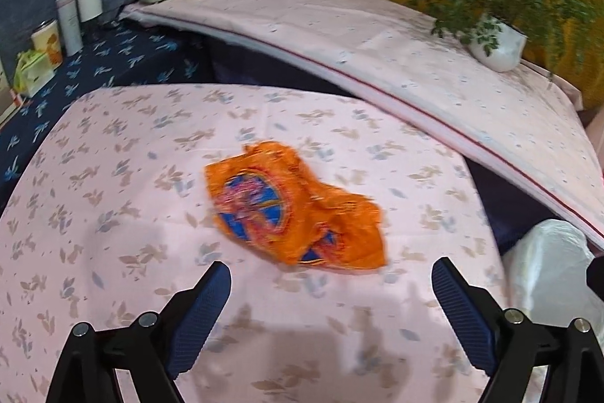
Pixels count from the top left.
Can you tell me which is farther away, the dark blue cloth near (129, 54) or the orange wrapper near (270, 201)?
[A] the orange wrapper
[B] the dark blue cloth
[B]
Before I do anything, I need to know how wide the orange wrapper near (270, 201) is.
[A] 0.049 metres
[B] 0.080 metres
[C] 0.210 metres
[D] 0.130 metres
[B]
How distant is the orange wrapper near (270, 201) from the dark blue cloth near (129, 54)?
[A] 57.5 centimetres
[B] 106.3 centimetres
[A]
